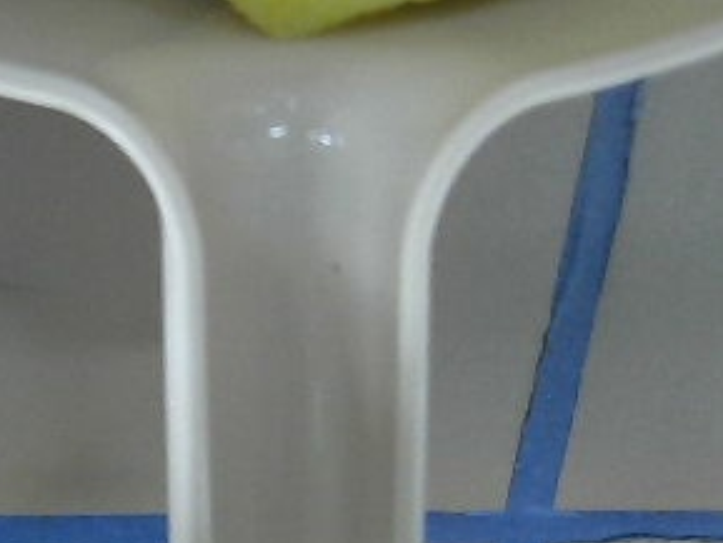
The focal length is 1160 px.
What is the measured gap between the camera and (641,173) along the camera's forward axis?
0.231 m

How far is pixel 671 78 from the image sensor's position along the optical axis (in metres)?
0.227

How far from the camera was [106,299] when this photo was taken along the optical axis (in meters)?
0.218

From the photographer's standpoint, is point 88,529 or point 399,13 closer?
point 399,13

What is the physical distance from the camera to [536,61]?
13.7cm

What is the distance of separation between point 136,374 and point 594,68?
12.1cm

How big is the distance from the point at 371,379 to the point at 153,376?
0.317 feet

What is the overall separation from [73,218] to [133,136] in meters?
0.082

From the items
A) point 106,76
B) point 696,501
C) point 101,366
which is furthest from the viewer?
point 696,501

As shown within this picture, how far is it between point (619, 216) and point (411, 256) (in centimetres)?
10.7

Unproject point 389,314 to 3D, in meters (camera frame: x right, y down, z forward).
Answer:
(0.003, 0.005, 0.137)

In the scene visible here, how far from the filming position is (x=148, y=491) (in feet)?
0.765

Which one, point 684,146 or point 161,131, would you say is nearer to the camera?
point 161,131

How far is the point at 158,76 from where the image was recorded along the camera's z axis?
138 millimetres

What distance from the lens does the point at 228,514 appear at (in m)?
0.138

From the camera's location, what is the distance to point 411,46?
144 millimetres

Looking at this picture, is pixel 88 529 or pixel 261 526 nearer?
pixel 261 526

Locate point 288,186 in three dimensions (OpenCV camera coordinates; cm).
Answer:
(-0.9, -1.0, 14.0)

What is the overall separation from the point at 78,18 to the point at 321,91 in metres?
0.032

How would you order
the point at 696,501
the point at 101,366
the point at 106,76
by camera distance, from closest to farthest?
1. the point at 106,76
2. the point at 101,366
3. the point at 696,501

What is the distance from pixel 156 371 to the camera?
0.225 m

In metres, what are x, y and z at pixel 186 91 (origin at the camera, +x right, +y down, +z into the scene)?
(-0.021, -0.021, 0.138)

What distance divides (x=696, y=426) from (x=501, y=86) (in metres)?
0.140
